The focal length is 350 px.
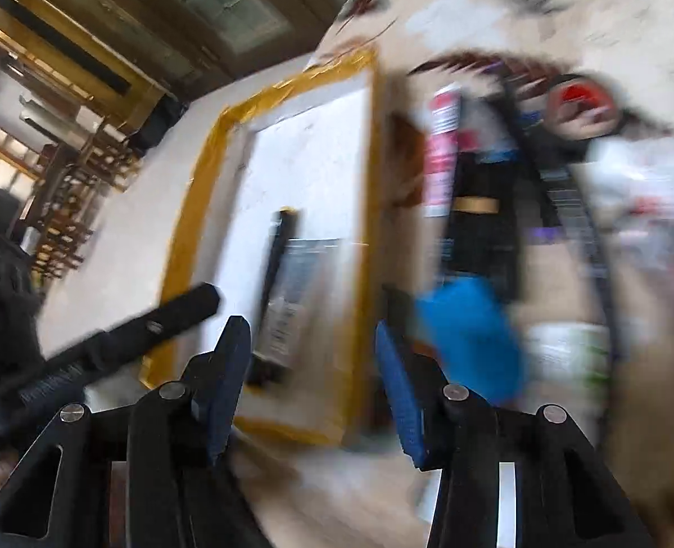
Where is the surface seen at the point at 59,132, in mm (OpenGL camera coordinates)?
(-2860, 1409, -2508)

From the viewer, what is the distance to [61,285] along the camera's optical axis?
2850 millimetres

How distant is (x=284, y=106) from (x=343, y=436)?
29.8 centimetres

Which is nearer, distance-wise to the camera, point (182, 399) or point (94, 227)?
point (182, 399)

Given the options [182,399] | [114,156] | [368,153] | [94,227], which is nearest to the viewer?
[182,399]

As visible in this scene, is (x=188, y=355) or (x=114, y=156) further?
(x=114, y=156)

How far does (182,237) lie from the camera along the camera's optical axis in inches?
11.27

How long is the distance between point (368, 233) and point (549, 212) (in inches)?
3.91

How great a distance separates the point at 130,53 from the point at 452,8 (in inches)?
97.03

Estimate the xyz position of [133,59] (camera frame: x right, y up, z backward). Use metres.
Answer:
(-1.421, 1.490, -1.780)

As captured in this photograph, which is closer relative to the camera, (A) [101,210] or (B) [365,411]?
(B) [365,411]

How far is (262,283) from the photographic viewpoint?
267 millimetres

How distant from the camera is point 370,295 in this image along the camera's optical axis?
0.176 m

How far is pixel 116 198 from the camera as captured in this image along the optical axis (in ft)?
8.283

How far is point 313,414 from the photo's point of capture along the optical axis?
0.198m

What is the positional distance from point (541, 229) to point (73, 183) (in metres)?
4.152

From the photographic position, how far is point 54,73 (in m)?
1.584

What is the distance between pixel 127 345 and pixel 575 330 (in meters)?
0.168

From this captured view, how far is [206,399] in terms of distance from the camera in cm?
7.5

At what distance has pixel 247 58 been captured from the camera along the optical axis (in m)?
1.561

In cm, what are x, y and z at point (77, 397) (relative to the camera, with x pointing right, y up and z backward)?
(-8.5, -4.4, -8.7)

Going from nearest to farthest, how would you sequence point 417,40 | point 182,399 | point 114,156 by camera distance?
point 182,399 → point 417,40 → point 114,156

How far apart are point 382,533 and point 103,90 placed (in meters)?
2.906
